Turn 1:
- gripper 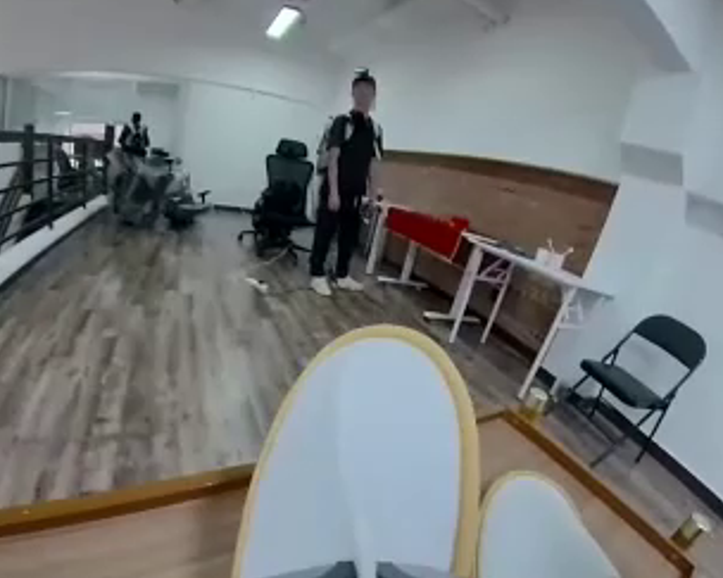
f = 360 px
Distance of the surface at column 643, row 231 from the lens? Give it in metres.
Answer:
1.89
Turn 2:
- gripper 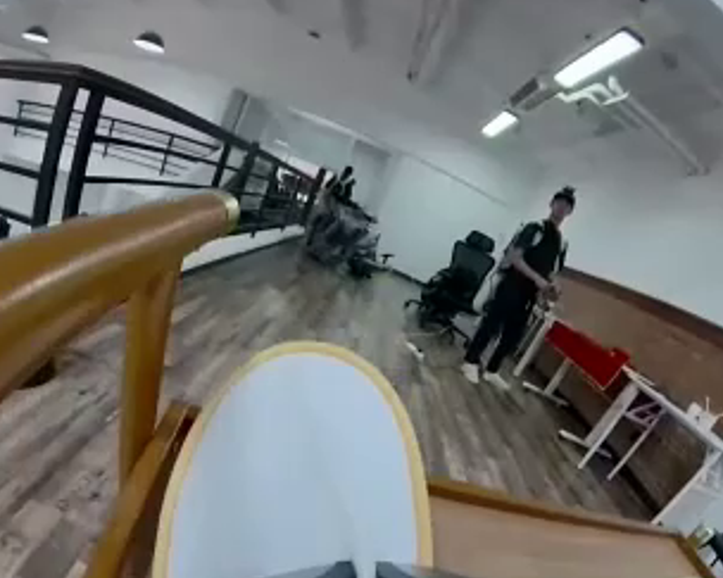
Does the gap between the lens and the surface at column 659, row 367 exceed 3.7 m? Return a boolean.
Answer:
False
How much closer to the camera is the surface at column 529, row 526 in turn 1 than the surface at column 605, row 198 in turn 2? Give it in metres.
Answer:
3.94
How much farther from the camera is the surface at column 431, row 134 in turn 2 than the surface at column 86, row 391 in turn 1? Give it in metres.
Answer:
5.07
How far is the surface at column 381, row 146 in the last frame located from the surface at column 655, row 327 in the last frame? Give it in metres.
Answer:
5.19
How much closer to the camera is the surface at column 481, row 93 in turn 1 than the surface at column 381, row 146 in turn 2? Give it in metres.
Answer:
3.16
